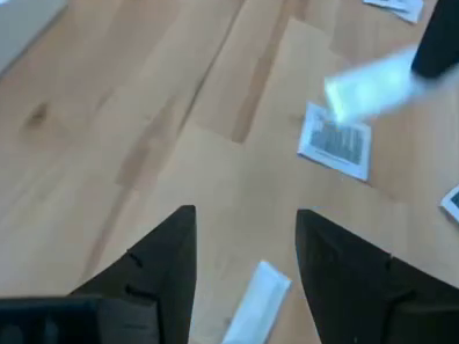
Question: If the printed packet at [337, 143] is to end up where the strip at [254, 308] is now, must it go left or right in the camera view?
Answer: Left.

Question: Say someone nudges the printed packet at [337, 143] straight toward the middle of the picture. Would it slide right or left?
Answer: Left.

